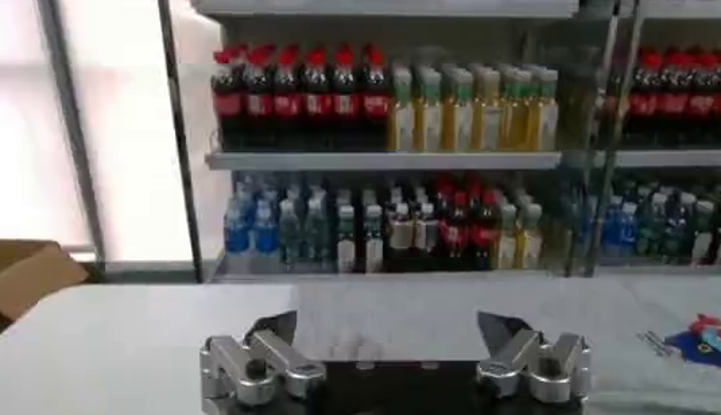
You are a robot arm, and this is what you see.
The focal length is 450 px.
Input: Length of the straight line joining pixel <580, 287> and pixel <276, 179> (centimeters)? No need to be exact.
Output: 106 cm.
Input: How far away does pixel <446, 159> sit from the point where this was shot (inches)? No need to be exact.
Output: 43 in.
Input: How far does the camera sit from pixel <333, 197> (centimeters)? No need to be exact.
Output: 129 cm.
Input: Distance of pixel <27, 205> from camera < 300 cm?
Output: Yes.
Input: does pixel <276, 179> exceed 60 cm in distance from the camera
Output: Yes.
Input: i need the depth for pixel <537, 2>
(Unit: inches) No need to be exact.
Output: 40 in.
